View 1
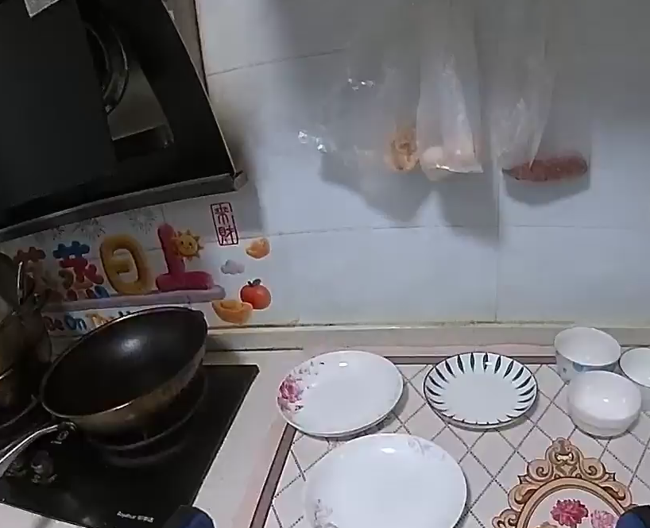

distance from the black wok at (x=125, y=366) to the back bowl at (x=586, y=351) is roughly 80.5 centimetres
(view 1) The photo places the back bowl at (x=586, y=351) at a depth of 67.7 centimetres.
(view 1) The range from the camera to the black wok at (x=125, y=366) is 83.6 centimetres.
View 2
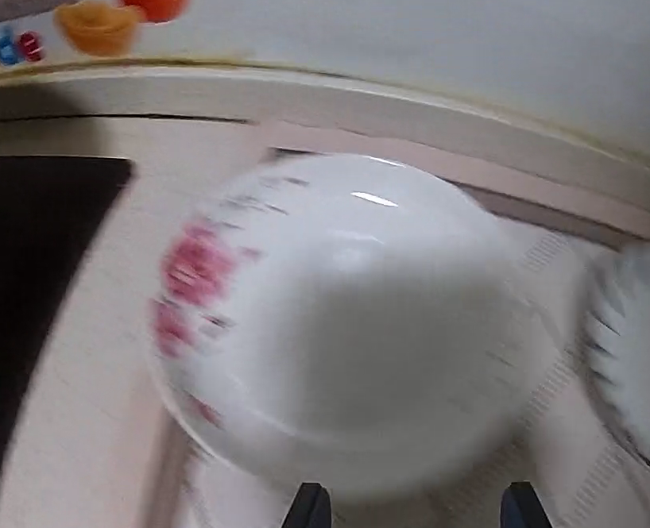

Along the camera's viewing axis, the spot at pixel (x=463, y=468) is 23.3 centimetres out.
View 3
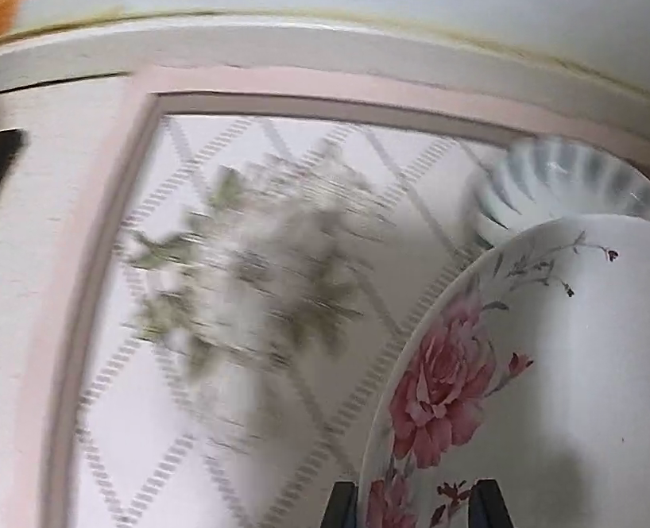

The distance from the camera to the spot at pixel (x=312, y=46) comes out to 33.0 centimetres.
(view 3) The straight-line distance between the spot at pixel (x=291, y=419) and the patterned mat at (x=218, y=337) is 5.8 centimetres.
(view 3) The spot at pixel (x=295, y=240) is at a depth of 27.7 centimetres.
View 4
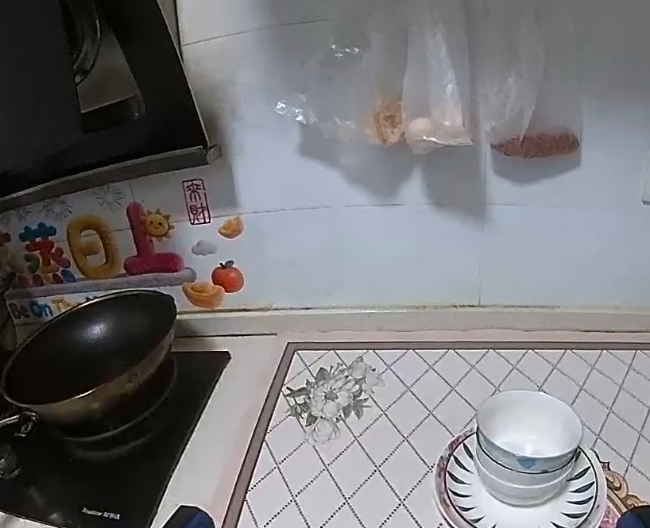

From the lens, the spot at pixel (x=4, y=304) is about 78.6 centimetres away.
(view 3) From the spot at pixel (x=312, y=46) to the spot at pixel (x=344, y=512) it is 31.9 centimetres.
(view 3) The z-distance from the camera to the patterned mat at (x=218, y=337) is 24.8 centimetres.
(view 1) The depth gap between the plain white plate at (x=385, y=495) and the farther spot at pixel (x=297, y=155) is 19.9 centimetres.
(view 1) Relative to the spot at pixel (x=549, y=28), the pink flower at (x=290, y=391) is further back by 22.5 centimetres.
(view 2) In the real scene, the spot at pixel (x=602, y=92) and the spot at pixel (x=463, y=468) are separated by 27.7 centimetres, point to point.
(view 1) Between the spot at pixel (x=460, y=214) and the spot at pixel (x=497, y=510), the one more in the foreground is the spot at pixel (x=497, y=510).
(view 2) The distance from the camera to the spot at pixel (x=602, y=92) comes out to 29.5 centimetres.
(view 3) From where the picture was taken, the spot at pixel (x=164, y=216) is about 28.3 centimetres away.
